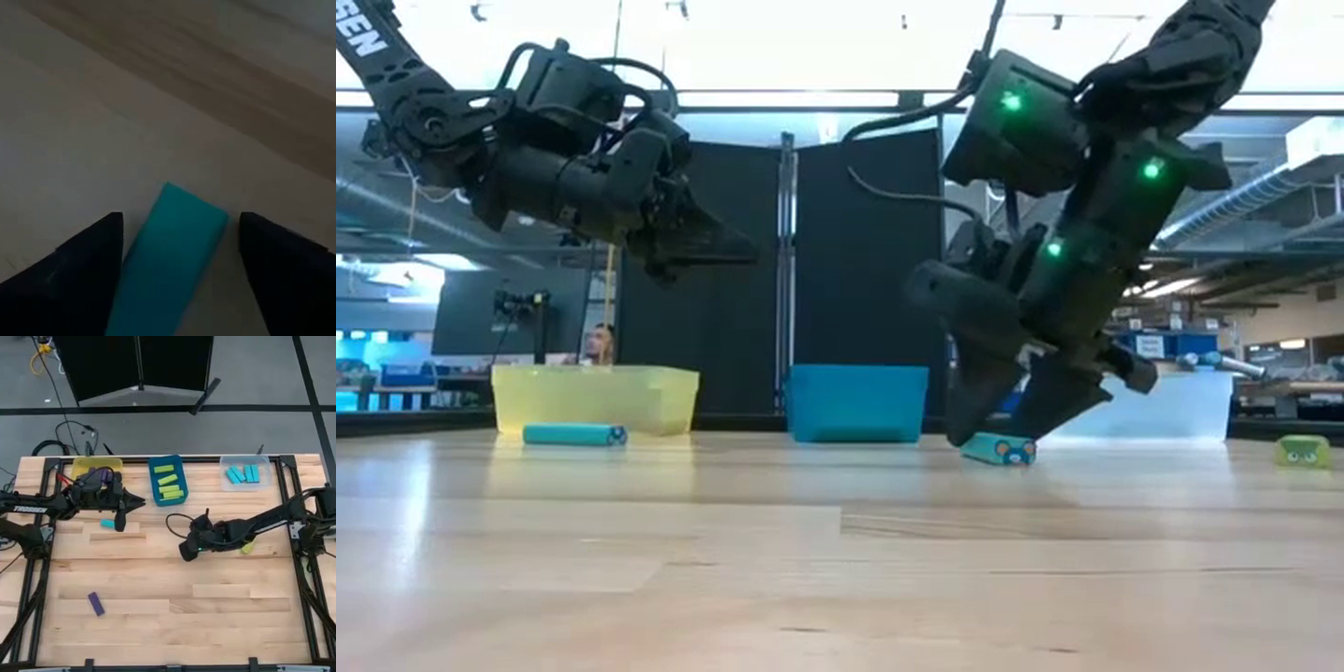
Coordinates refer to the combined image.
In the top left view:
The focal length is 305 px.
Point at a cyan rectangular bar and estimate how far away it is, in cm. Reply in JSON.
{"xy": [166, 247], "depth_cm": 10.2}
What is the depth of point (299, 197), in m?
0.106
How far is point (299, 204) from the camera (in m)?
0.105
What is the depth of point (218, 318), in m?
0.103
